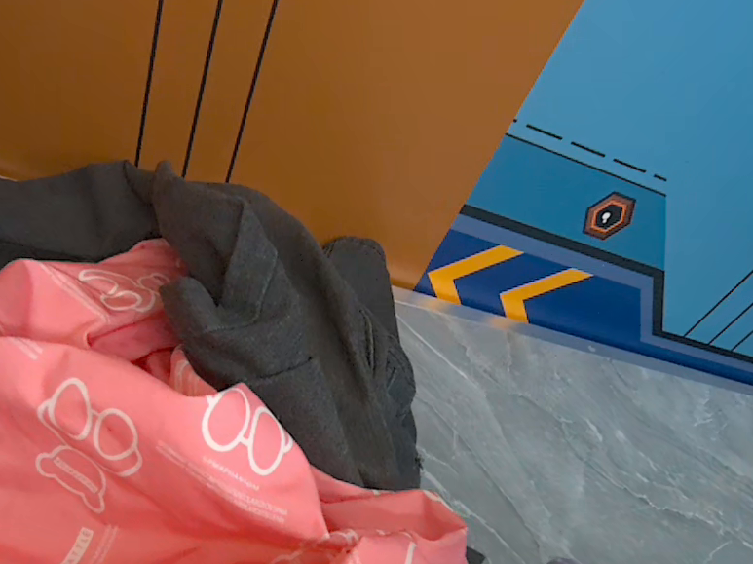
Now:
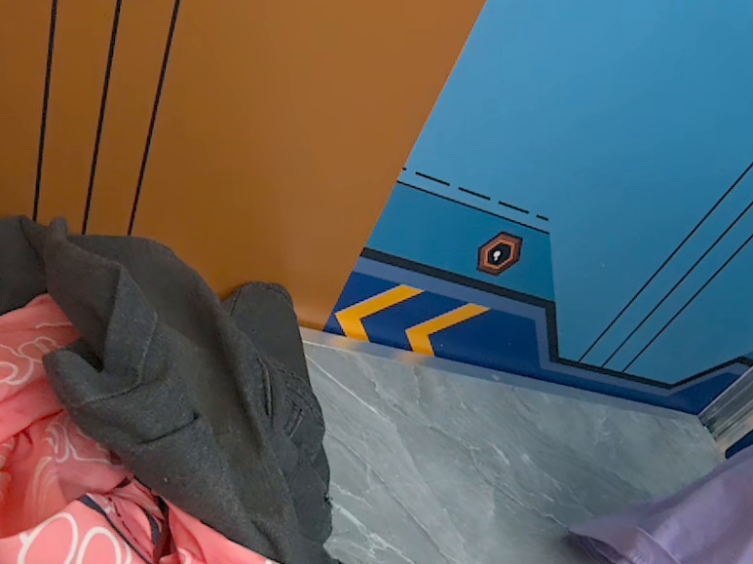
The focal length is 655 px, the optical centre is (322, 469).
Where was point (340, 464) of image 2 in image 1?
[426, 427]
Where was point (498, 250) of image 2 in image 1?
[607, 212]
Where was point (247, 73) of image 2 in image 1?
[358, 15]
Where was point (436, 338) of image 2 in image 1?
[532, 304]
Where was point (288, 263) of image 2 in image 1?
[383, 219]
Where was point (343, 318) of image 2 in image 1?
[435, 278]
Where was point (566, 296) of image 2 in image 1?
[677, 266]
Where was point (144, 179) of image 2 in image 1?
[246, 126]
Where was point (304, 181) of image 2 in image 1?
[407, 132]
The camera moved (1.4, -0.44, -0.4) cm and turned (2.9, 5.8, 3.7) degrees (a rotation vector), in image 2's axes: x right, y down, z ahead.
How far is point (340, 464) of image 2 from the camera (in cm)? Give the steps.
In image 1: (426, 427)
Lens distortion: small
Without the rotation = (426, 427) rotated by (-2.9, -5.8, -3.7) degrees = (357, 456)
Disparity in x = 357 - 340 = 17 px
Pixels from centre = 357 - 322 = 35 px
Depth = (focal length * move right - pixels from centre * move ahead) / disparity = (655 * 1.4 - 35 * (-0.4)) / 17 = (917 - (-14)) / 17 = 931 / 17 = 54.8 cm
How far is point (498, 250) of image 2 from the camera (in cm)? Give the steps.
In image 1: (607, 212)
Lens distortion: small, but non-square pixels can throw off triangulation
Depth by eye ≈ 63.2 cm
